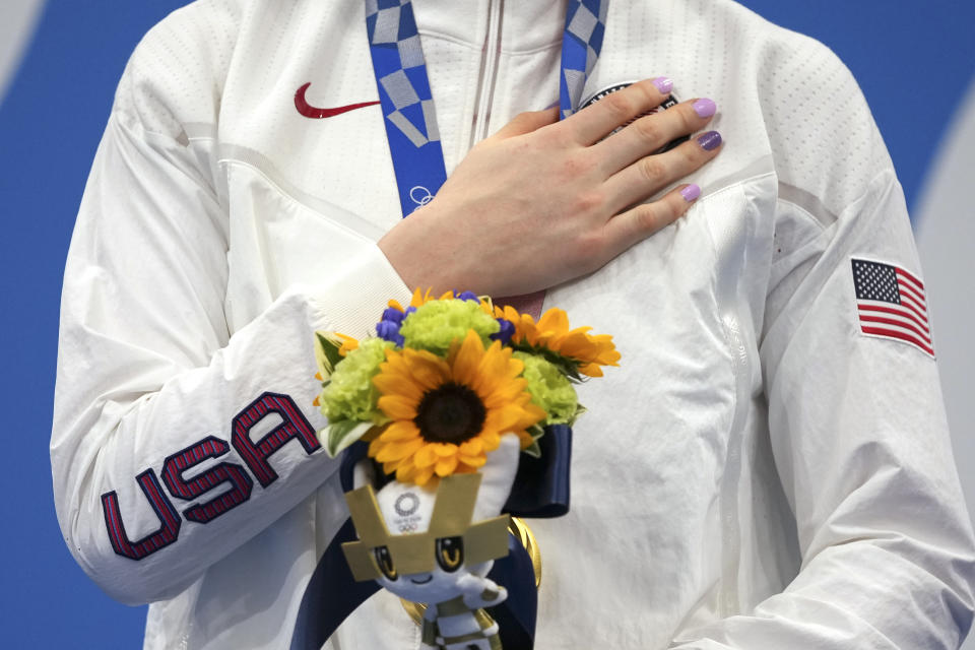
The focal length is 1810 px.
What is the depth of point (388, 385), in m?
0.951
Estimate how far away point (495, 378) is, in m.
0.952
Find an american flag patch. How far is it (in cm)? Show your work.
Pixel: (892, 304)
Opposite edges: (854, 259), (933, 355)
Apparent size = √((933 − 854)² + (355 − 259)²) = 124 px
Real size ≈ 8.7 cm
Depth = focal length × real size / apparent size = 1810 × 8.7 / 124 = 127.0 cm
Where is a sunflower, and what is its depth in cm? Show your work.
Pixel: (450, 408)
Opposite edges: (369, 445), (521, 378)
Apparent size = √((521 − 369)² + (445 − 378)²) = 166 px
Real size ≈ 8.7 cm
Depth = focal length × real size / apparent size = 1810 × 8.7 / 166 = 94.9 cm
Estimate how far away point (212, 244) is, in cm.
128.4
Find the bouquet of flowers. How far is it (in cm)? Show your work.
Pixel: (452, 384)
Opposite edges: (318, 405), (616, 353)
Apparent size = √((616 − 318)² + (405 − 353)²) = 303 px
Real size ≈ 16.1 cm
Depth = focal length × real size / apparent size = 1810 × 16.1 / 303 = 96.2 cm
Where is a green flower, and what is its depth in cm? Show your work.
Pixel: (446, 325)
Opposite edges: (399, 332), (497, 321)
Apparent size = √((497 − 399)² + (332 − 321)²) = 99 px
Real size ≈ 5.2 cm
Depth = focal length × real size / apparent size = 1810 × 5.2 / 99 = 95.1 cm
